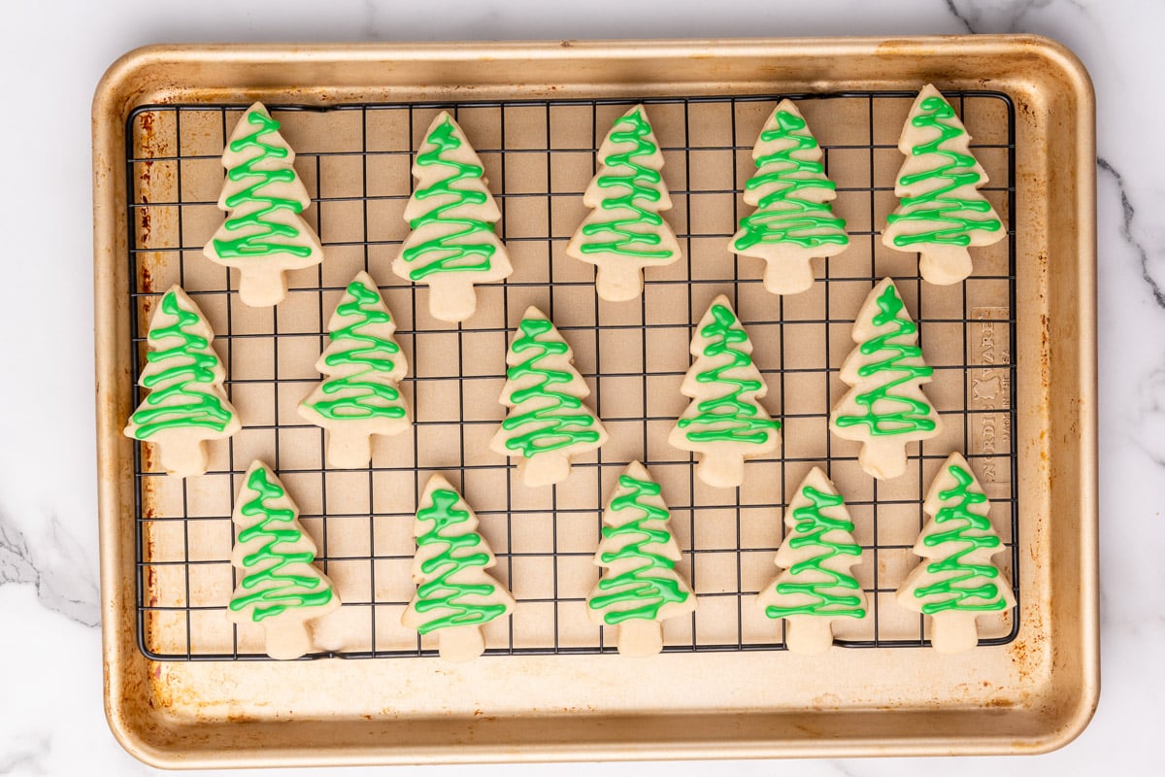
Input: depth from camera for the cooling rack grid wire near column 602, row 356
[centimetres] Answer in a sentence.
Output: The camera is separated from the cooling rack grid wire near column 602, row 356 by 52.0 centimetres.
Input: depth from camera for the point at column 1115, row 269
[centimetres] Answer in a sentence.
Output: The camera is separated from the point at column 1115, row 269 by 52.8 centimetres.
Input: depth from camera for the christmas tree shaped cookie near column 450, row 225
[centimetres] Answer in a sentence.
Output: The camera is separated from the christmas tree shaped cookie near column 450, row 225 by 49.5 centimetres.
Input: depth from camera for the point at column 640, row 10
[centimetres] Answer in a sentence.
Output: The camera is separated from the point at column 640, row 10 by 51.4 centimetres.
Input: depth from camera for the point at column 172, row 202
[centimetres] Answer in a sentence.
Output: The camera is separated from the point at column 172, row 202 by 51.7 centimetres.
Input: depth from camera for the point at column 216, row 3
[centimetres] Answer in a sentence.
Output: The camera is separated from the point at column 216, row 3 by 51.4 centimetres.
